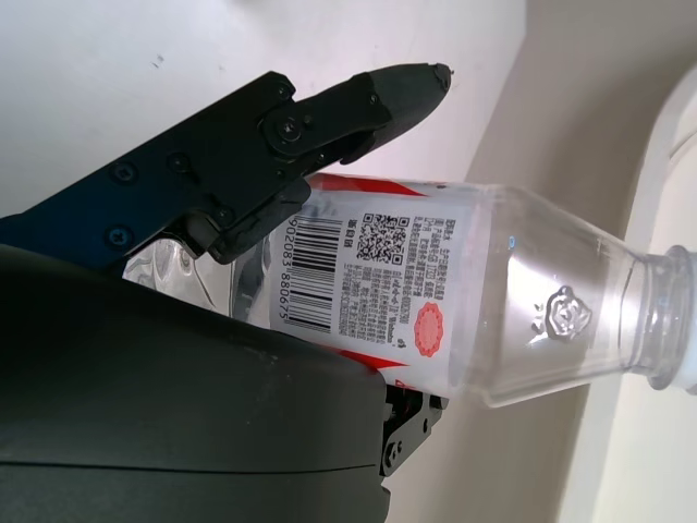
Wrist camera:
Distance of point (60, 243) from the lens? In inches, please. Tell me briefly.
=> Relative to the camera, point (60, 243) sits at a depth of 2.5 in.
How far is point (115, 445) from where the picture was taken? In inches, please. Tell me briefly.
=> The camera sees point (115, 445) at a depth of 2.0 in.
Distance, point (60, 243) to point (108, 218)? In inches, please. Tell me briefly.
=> The Euclidean distance from point (60, 243) to point (108, 218) measures 0.3 in.
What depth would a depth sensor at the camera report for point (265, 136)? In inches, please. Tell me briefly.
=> Along the camera's viewing axis, point (265, 136) is 3.1 in out.
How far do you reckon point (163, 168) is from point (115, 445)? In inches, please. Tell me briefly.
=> The straight-line distance between point (163, 168) and point (115, 445) is 1.7 in.
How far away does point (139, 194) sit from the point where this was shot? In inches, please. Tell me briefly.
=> Seen from the camera, point (139, 194) lies at a depth of 2.7 in.
